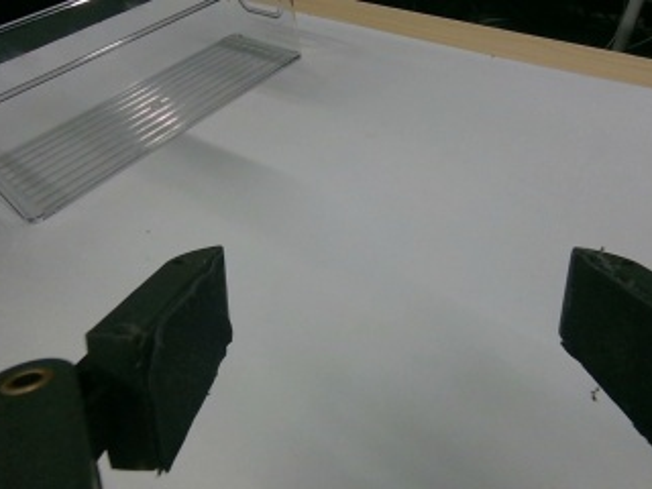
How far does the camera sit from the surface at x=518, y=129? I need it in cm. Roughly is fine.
28 cm
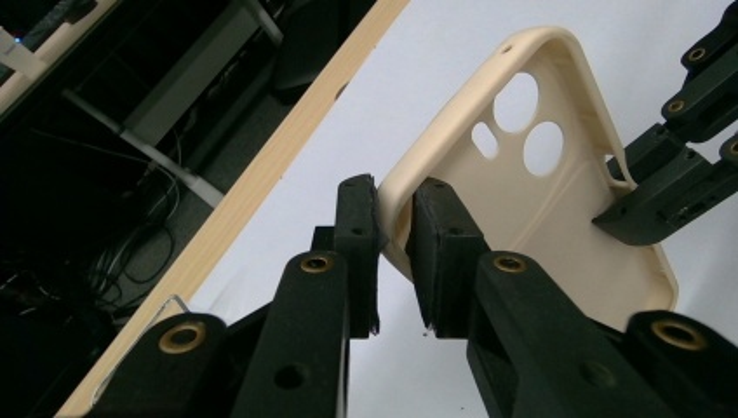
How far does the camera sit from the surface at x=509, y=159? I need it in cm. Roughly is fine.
13 cm
